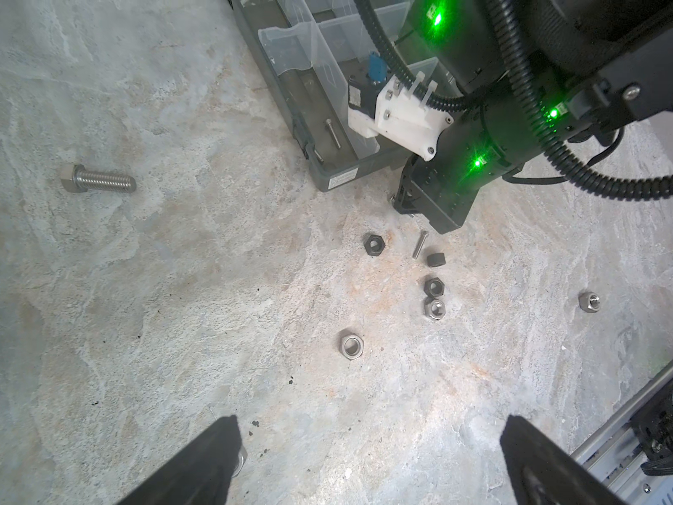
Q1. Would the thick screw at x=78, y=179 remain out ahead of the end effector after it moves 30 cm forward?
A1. No

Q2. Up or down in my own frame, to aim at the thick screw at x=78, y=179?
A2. Up

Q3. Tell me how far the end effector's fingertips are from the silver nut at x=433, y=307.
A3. 24.8 cm

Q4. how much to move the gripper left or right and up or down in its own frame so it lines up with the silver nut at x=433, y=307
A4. 7.4 cm to the right, 10.2 cm down

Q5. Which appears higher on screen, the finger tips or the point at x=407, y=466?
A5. The finger tips

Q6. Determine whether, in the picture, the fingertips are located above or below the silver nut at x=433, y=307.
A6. Below

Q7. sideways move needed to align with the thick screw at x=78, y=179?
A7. 25.7 cm to the left

